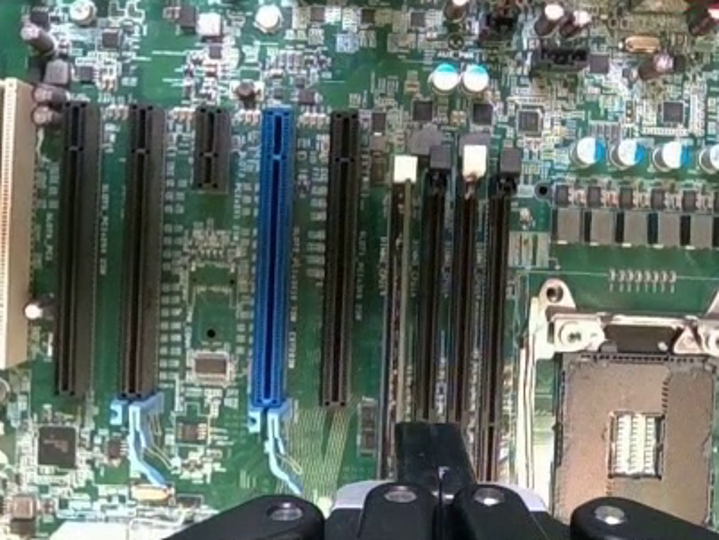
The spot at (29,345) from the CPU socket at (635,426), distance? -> 19.2 centimeters
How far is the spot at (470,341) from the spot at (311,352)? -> 5.0 centimeters
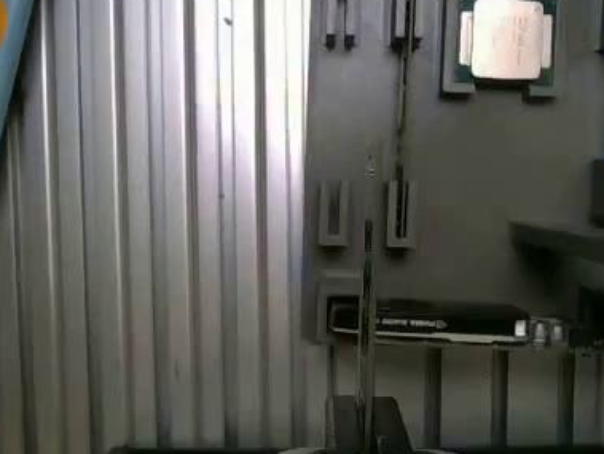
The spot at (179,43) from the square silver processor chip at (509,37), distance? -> 18.3 centimeters
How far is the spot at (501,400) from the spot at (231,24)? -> 27.0 centimeters
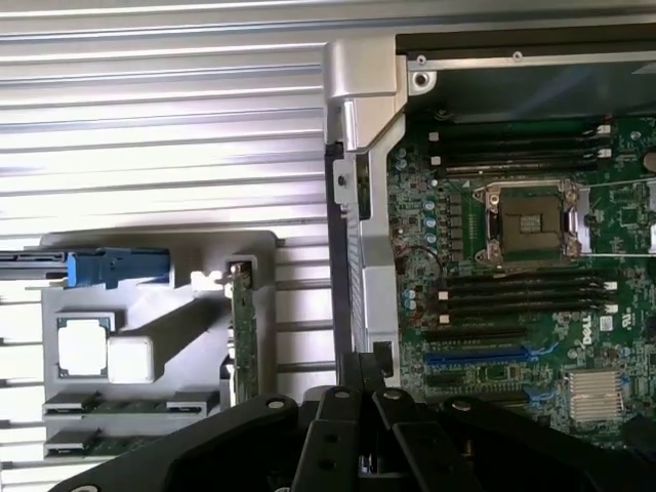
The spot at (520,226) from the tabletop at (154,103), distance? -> 35.5 centimeters
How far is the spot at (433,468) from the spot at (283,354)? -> 32.0 centimeters
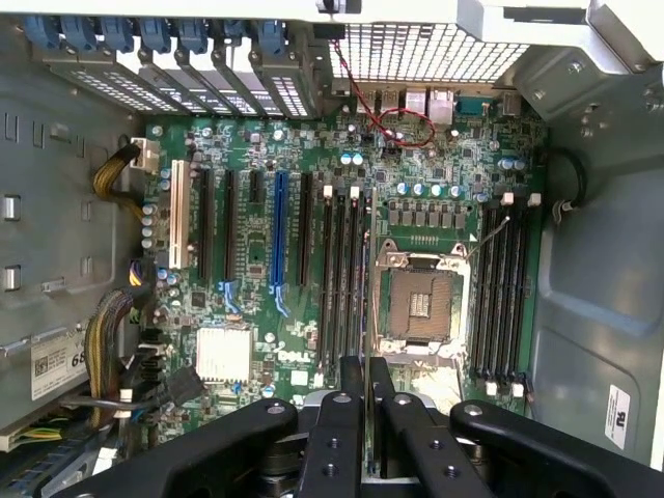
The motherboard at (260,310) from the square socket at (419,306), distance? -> 13.0 centimeters
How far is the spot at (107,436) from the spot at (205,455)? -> 27.9 centimeters
